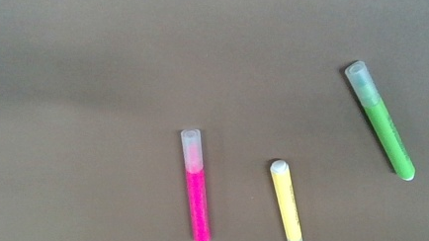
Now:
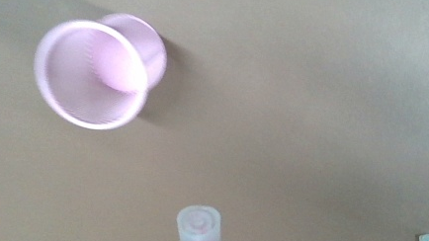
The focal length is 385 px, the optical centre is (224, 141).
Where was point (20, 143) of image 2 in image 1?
out of view
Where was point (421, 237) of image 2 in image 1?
[348, 70]
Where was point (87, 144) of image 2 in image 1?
out of view
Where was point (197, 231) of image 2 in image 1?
moved
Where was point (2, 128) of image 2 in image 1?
out of view
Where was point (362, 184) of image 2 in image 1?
[217, 18]
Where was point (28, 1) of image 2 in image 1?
out of view
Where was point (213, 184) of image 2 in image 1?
[6, 105]
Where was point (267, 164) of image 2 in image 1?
[58, 43]
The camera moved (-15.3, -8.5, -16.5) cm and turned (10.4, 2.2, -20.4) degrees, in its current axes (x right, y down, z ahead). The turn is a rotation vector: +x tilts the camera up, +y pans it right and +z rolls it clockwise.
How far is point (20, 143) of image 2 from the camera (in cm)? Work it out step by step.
Match in image 1: out of view, so can't triangulate
Depth by eye ≈ 44.8 cm
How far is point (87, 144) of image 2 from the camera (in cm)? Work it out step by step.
Match in image 1: out of view, so can't triangulate
Depth by eye ≈ 44.3 cm
